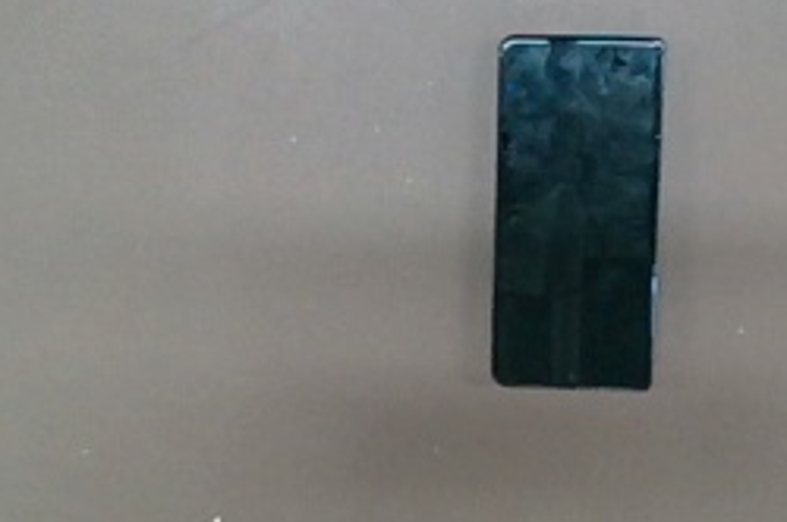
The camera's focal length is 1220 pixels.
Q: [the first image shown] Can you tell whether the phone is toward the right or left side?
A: right
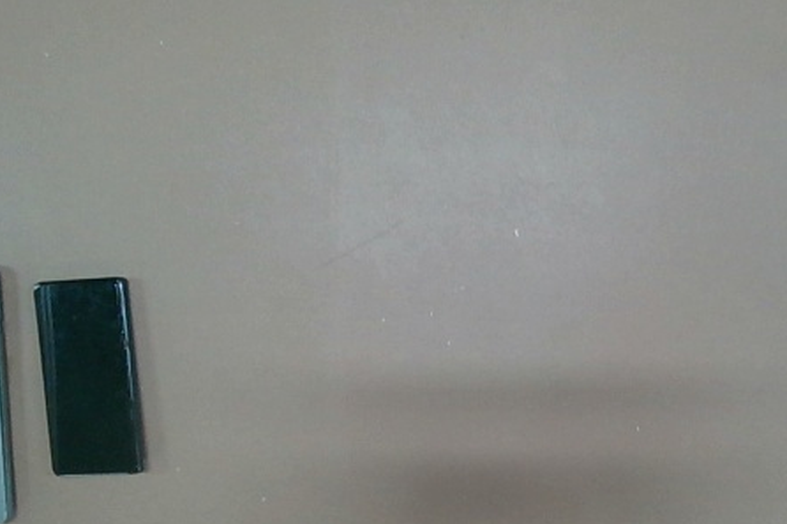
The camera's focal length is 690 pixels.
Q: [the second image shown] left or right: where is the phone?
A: left
